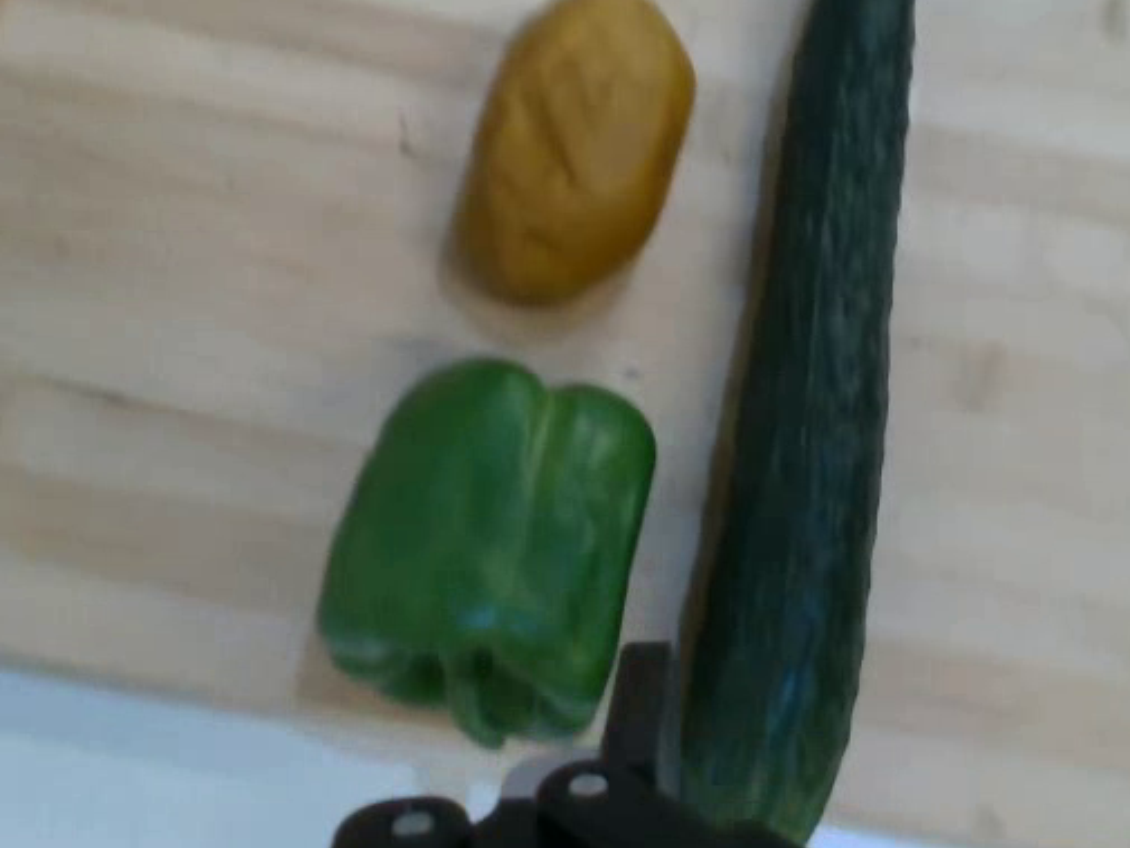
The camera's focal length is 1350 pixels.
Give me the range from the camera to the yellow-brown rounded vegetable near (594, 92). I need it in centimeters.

About 34.8 centimeters

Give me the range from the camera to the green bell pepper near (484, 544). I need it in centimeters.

About 29.7 centimeters

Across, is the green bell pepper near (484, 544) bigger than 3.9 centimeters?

Yes

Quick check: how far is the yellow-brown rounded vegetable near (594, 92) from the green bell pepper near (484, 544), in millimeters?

About 125 millimeters

